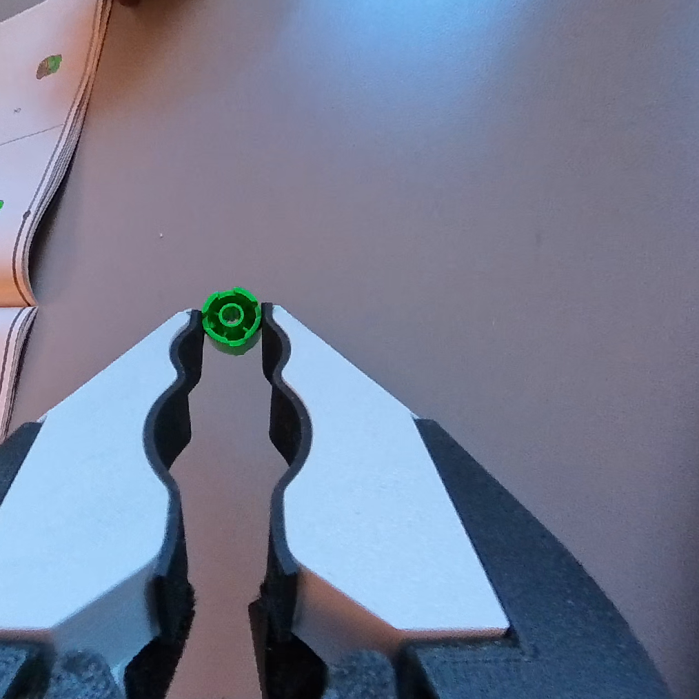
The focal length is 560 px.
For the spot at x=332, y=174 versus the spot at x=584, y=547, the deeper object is the spot at x=332, y=174.
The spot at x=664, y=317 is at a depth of 151 mm.
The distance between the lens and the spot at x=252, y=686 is 156 mm.
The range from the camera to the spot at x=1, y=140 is 278 mm.
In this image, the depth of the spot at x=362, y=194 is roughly 190 mm.
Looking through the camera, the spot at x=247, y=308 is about 146 mm away.
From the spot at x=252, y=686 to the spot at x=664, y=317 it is 146 mm.
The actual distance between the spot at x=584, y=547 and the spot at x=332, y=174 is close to 134 mm.
